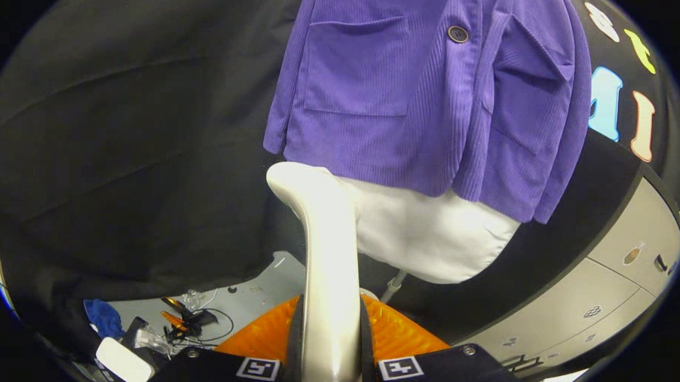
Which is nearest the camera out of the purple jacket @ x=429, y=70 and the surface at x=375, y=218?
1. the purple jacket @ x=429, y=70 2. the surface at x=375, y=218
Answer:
1
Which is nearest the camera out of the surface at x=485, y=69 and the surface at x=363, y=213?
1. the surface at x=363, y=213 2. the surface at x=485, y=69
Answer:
2
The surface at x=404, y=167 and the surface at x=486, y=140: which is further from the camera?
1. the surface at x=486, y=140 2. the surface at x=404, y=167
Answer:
2
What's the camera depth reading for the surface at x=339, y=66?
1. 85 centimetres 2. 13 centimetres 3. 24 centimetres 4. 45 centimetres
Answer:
3
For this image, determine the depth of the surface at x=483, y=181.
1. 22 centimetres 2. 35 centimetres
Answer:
1
